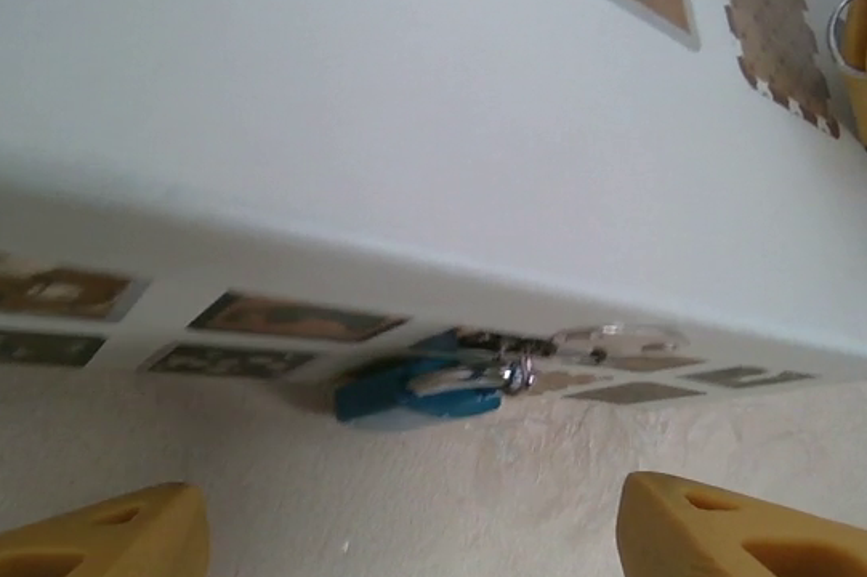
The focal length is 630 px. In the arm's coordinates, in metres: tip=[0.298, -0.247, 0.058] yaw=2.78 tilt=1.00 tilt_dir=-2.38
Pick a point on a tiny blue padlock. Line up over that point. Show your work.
Tiny blue padlock: at (417, 390)
Where the gripper would land: (288, 513)
Gap right in the image ≈ 0.008 m
Gap up in the image ≈ 0.020 m
Image right, in the arm's axes = (cos(yaw), sin(yaw)) = (cos(2.78), sin(2.78)) = (-0.935, 0.354)
Image up, in the arm's axes = (-sin(yaw), cos(yaw)) = (-0.354, -0.935)
Move = gap right * image right + gap up * image up = 0.008 * (-0.935, 0.354) + 0.020 * (-0.354, -0.935) = (-0.015, -0.016) m
Target = tip + move = (0.298, -0.247) + (-0.015, -0.016) = (0.283, -0.263) m
Distance to move = sqrt((-0.015)^2 + (-0.016)^2) = 0.022 m
Already lined up (within 0.02 m)? 0.022 >= 0.02, so no
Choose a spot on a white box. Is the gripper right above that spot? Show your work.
White box: at (295, 90)
Where the gripper would land: (288, 513)
Gap right in the image ≈ -0.039 m
Gap up in the image ≈ 0.031 m
Image right, in the arm's axes = (cos(yaw), sin(yaw)) = (cos(2.78), sin(2.78)) = (-0.935, 0.354)
Image up, in the arm's axes = (-sin(yaw), cos(yaw)) = (-0.354, -0.935)
Move = gap right * image right + gap up * image up = -0.039 * (-0.935, 0.354) + 0.031 * (-0.354, -0.935) = (0.025, -0.043) m
Target = tip + move = (0.298, -0.247) + (0.025, -0.043) = (0.323, -0.290) m
Distance to move = sqrt(0.025^2 + (-0.043)^2) = 0.050 m
Lined up (within 0.02 m)? 0.050 >= 0.02, so no
